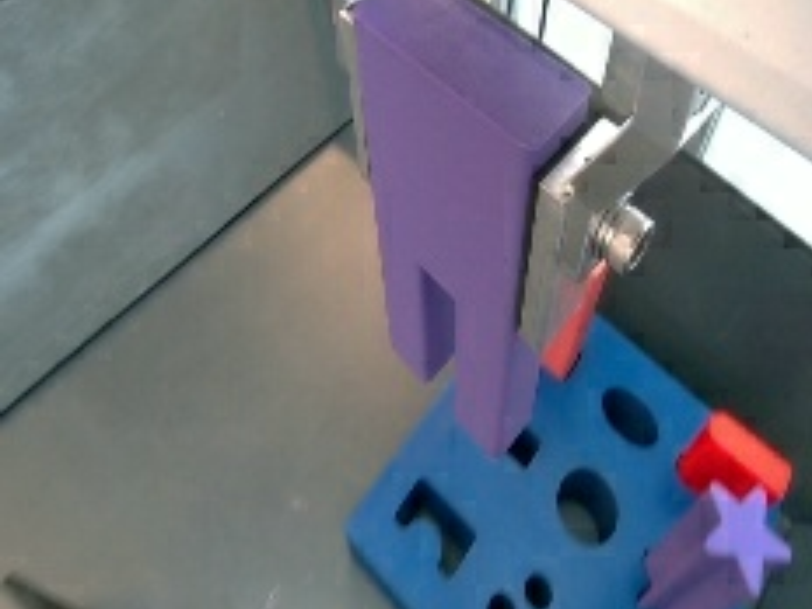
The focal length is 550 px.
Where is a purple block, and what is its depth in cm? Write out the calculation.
Pixel: (719, 554)
Opposite edges: (677, 529), (755, 599)
Apparent span = sqrt((755 - 677)^2 + (599 - 529)^2) = 105 px
Real span ≈ 5.5 cm
Distance from the camera = focal length * real span / apparent span = 550 * 5.5 / 105 = 28.8 cm
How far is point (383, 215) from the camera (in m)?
0.152
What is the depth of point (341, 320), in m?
0.499
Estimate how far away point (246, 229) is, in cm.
53.9
